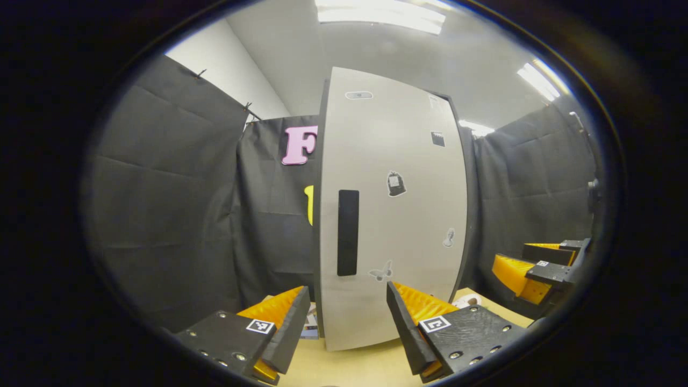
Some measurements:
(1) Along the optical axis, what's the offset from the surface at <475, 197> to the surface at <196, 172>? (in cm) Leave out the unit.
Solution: -30.5
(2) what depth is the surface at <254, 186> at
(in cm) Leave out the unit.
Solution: 103.3
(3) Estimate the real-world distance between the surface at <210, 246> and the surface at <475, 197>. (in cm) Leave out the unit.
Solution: 183.8
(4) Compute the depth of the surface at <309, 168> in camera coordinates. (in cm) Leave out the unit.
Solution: 108.1
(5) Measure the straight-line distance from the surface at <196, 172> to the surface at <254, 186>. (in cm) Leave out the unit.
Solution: 41.4
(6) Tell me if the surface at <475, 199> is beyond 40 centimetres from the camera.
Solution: yes
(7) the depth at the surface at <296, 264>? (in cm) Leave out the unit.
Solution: 95.2
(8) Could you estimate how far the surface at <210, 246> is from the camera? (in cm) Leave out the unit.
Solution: 75.3
